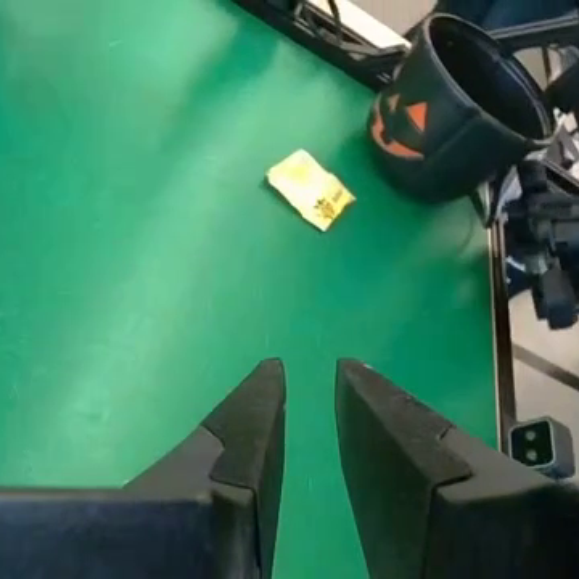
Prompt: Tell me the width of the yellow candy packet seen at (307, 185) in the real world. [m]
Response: 0.077 meters

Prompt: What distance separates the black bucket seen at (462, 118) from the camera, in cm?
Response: 48.4 centimeters

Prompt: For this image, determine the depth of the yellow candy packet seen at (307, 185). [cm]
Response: 52.0 centimeters

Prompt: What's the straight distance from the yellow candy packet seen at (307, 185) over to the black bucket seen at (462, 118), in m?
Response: 0.156 meters

